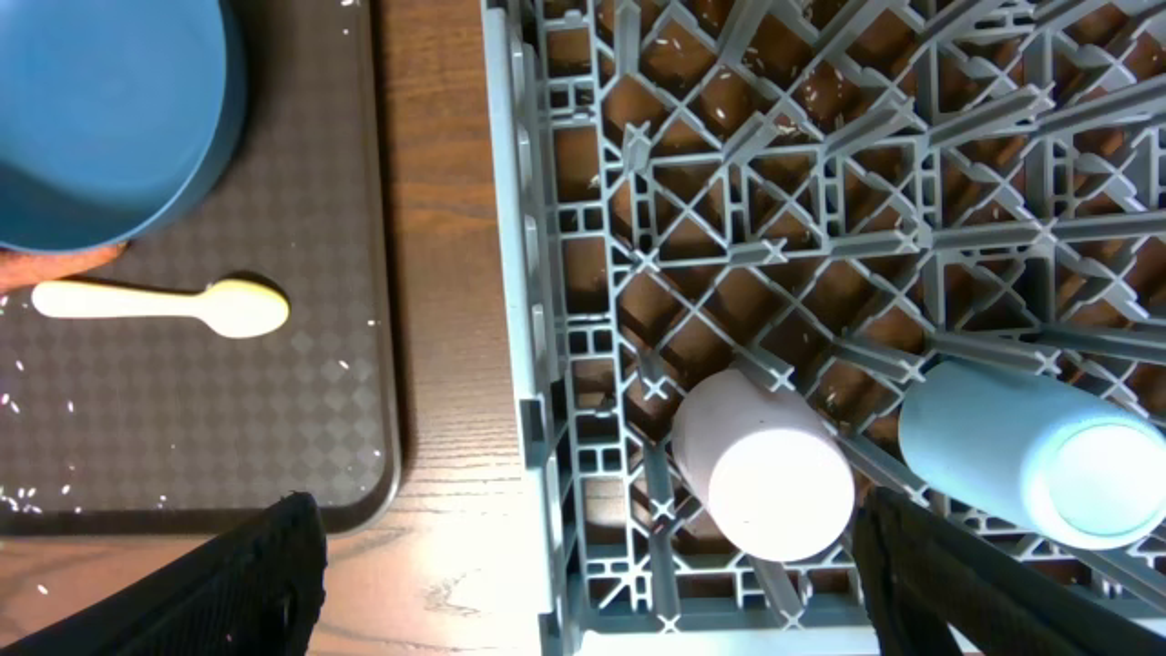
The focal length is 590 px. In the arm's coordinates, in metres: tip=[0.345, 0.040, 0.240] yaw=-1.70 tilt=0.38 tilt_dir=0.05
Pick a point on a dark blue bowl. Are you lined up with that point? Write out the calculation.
Dark blue bowl: at (122, 70)
Where the gripper would land: (608, 365)
Gap right in the image ≈ -0.289 m
Gap up in the image ≈ 0.170 m
Image right, in the arm's axes = (cos(yaw), sin(yaw)) = (cos(-1.70), sin(-1.70)) = (-0.129, -0.992)
Image up, in the arm's axes = (-sin(yaw), cos(yaw)) = (0.992, -0.129)
Move = gap right * image right + gap up * image up = -0.289 * (-0.129, -0.992) + 0.170 * (0.992, -0.129) = (0.206, 0.265) m
New position = tip + move = (0.345, 0.040) + (0.206, 0.265) = (0.551, 0.305) m
Distance to move = sqrt(0.206^2 + 0.265^2) = 0.336 m
Lined up (within 0.02 m)? 0.336 >= 0.02, so no
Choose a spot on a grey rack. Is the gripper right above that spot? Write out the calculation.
Grey rack: at (966, 246)
Where the gripper would land: (608, 365)
Gap right in the image ≈ 0.183 m
Gap up in the image ≈ 0.066 m
Image right, in the arm's axes = (cos(yaw), sin(yaw)) = (cos(-1.70), sin(-1.70)) = (-0.129, -0.992)
Image up, in the arm's axes = (-sin(yaw), cos(yaw)) = (0.992, -0.129)
Move = gap right * image right + gap up * image up = 0.183 * (-0.129, -0.992) + 0.066 * (0.992, -0.129) = (0.042, -0.190) m
New position = tip + move = (0.345, 0.040) + (0.042, -0.190) = (0.387, -0.150) m
Distance to move = sqrt(0.042^2 + (-0.190)^2) = 0.195 m
Lined up (within 0.02 m)? 0.195 >= 0.02, so no
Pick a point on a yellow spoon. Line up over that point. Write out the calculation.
Yellow spoon: at (241, 307)
Where the gripper would land: (608, 365)
Gap right in the image ≈ -0.218 m
Gap up in the image ≈ 0.030 m
Image right, in the arm's axes = (cos(yaw), sin(yaw)) = (cos(-1.70), sin(-1.70)) = (-0.129, -0.992)
Image up, in the arm's axes = (-sin(yaw), cos(yaw)) = (0.992, -0.129)
Move = gap right * image right + gap up * image up = -0.218 * (-0.129, -0.992) + 0.030 * (0.992, -0.129) = (0.058, 0.212) m
New position = tip + move = (0.345, 0.040) + (0.058, 0.212) = (0.403, 0.252) m
Distance to move = sqrt(0.058^2 + 0.212^2) = 0.220 m
Already lined up (within 0.02 m)? 0.220 >= 0.02, so no
